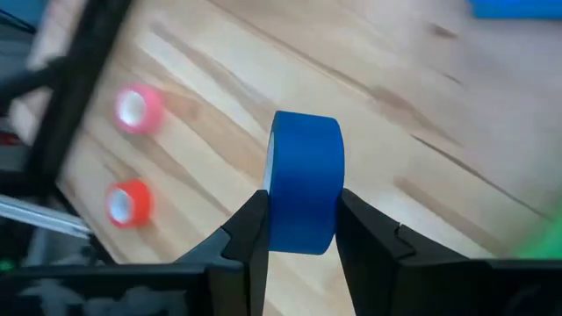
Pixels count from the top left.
Which is the closer of the two, pixel <102, 207> or the blue tape at <305, 180>? the blue tape at <305, 180>
Which is the closer of the two, pixel <322, 139> or pixel <533, 176>? pixel <322, 139>
Which is the closer of the two, pixel <14, 239> or pixel <454, 218>? pixel <454, 218>
Which is the closer of the two, pixel <69, 211> or pixel <476, 143>? pixel <476, 143>
